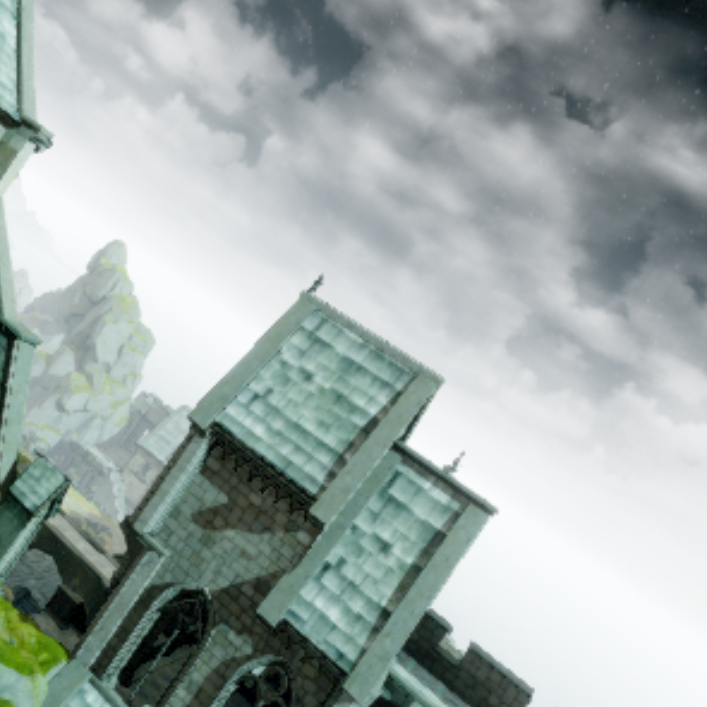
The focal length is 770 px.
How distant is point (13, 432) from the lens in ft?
66.9

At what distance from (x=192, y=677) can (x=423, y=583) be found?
7.46 meters

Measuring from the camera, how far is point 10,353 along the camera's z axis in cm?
2028

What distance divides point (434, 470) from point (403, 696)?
22.9 feet

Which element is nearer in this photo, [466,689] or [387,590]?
[387,590]

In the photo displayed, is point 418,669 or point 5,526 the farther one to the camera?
point 418,669

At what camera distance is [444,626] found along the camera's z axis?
95.8 ft

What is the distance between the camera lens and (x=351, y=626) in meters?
23.1

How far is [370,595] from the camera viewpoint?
2367 cm

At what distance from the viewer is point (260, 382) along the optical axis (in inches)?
994

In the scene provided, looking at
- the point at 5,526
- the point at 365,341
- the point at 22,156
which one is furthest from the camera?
the point at 365,341

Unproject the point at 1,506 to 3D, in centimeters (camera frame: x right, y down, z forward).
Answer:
(-959, 417, 1983)

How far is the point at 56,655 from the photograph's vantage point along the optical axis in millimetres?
23494

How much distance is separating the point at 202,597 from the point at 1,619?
6.03 m

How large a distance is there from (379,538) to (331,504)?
7.55 ft

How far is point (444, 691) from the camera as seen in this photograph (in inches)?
1108

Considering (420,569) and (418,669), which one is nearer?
(420,569)

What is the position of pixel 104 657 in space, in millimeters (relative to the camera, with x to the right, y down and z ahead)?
(-7965, 9562, 23996)

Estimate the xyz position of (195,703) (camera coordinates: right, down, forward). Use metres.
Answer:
(-4.88, 10.40, 23.36)

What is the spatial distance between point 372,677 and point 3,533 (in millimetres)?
10894

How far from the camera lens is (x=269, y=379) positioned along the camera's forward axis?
25319 millimetres

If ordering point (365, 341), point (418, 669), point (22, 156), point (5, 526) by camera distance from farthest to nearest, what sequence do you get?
point (418, 669) > point (365, 341) > point (22, 156) > point (5, 526)

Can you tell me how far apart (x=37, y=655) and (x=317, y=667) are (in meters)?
8.65
